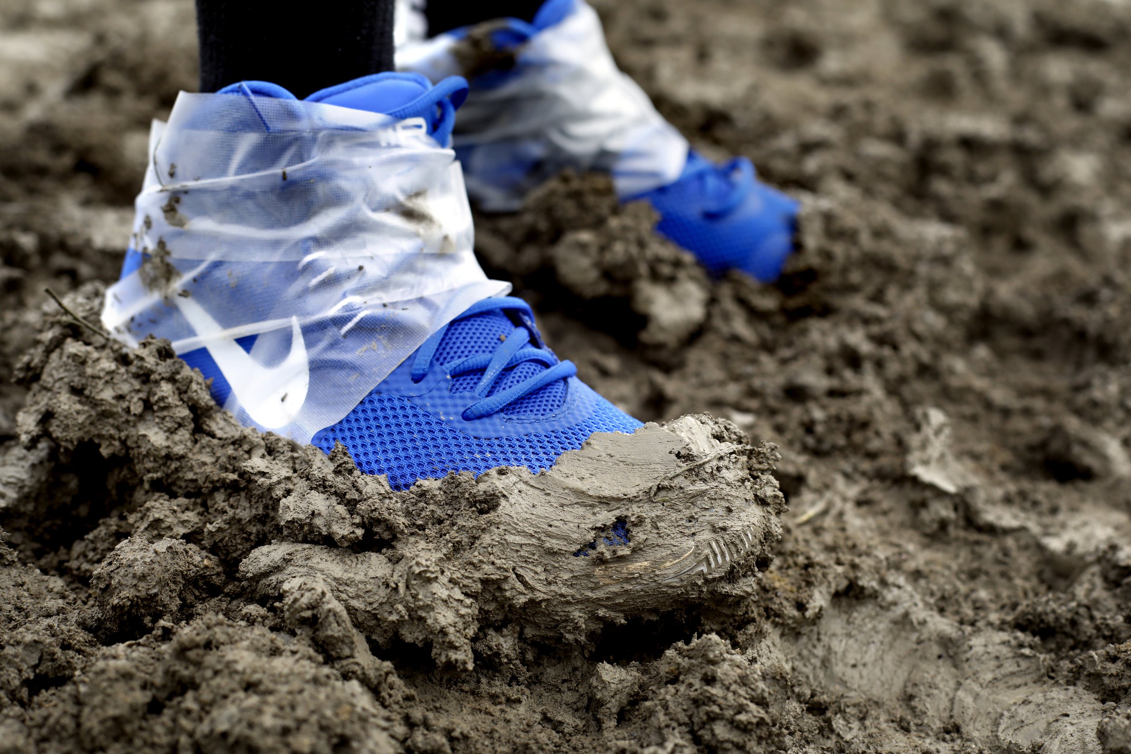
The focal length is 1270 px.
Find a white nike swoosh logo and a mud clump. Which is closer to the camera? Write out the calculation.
White nike swoosh logo: pixel (252, 376), depth ≈ 50.3 cm
Mud clump: pixel (598, 259), depth ≈ 65.4 cm
Comparison: 50.3 < 65.4
Answer: white nike swoosh logo
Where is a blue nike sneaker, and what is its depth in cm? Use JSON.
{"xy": [343, 282], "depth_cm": 50.1}
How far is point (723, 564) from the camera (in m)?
0.45
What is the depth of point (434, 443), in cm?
48.3
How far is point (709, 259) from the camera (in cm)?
69.9
